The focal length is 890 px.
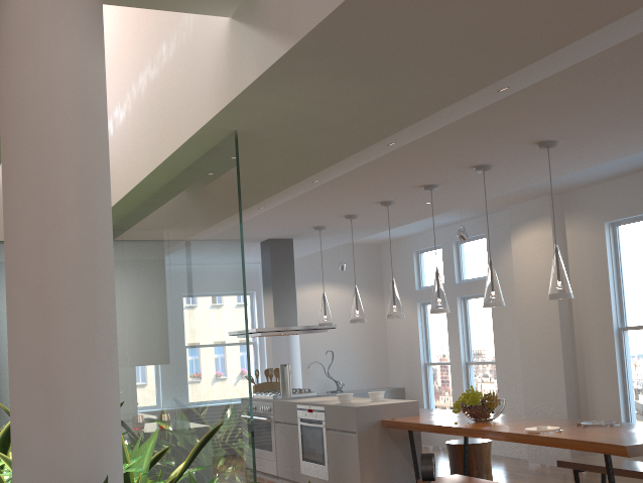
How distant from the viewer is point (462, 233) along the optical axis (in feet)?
28.9

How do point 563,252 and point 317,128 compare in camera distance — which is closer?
point 317,128

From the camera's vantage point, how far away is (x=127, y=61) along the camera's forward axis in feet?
16.5

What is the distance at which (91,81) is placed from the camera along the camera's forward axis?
2830 millimetres

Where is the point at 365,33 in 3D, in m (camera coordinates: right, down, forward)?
(0.13, -0.63, 2.73)

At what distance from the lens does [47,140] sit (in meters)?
2.73

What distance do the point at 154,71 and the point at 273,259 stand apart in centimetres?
520

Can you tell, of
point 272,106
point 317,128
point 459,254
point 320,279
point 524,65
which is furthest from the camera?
point 320,279

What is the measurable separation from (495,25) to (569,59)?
1.04 m

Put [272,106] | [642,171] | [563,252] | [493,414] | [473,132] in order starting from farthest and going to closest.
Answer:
[563,252] > [642,171] > [493,414] > [473,132] > [272,106]

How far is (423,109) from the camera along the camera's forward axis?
11.9ft

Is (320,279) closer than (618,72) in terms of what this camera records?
No

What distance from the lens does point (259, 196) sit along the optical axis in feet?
17.8

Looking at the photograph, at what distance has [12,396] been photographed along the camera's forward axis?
2.70 m

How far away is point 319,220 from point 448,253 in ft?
9.53

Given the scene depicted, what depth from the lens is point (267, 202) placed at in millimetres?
6049

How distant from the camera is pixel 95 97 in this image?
284 centimetres

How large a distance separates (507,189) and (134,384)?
3417 millimetres

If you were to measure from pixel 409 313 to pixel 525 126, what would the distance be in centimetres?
679

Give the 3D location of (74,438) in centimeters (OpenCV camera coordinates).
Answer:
(-73, 58, 263)

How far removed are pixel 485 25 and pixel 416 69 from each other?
1.40 ft

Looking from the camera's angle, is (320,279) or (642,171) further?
(320,279)

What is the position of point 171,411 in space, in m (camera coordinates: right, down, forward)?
(-0.81, 0.92, 4.84)
